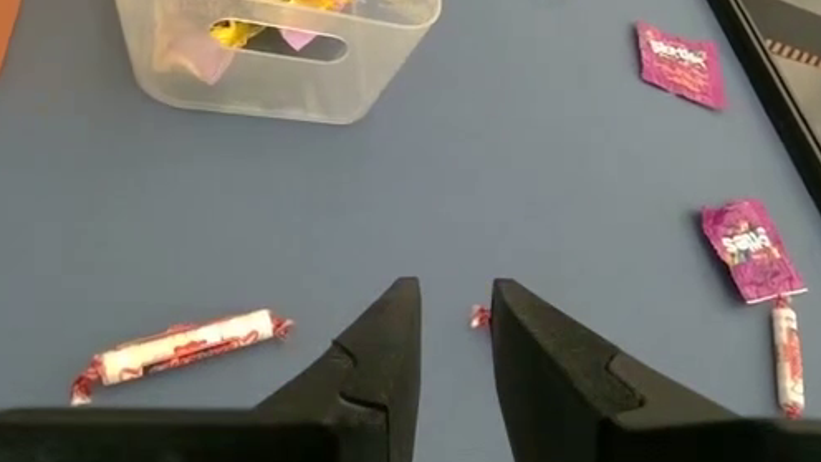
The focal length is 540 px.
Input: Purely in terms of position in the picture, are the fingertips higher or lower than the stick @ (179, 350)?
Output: higher
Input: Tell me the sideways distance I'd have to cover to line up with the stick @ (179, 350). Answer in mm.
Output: left: 99 millimetres
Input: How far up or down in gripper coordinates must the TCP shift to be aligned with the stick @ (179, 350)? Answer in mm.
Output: down: 69 millimetres
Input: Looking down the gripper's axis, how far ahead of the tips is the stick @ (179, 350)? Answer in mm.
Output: 76 millimetres
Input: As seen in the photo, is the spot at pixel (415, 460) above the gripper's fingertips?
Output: no
